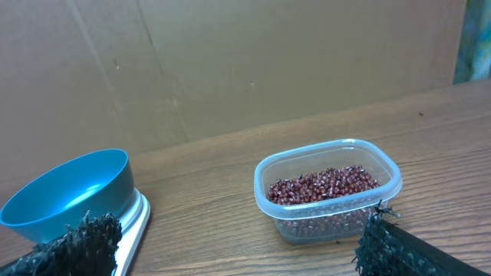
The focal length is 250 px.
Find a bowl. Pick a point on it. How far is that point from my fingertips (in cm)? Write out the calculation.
Where the fingertips would meet: pixel (243, 228), depth ≈ 9.5 cm
Bowl: pixel (331, 218), depth ≈ 26.1 cm
Forward = object depth − fingertip depth = 26.1 − 9.5 = 16.6 cm
Right of the fingertips ≈ 9.3 cm
Down from the fingertips ≈ 5.2 cm
Total distance = √(forward² + right² + down²) = √(16.6² + 9.3² + 5.2²) = 19.7 cm
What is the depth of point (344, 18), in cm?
52.4
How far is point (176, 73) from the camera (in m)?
0.57
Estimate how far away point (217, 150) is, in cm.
56.8
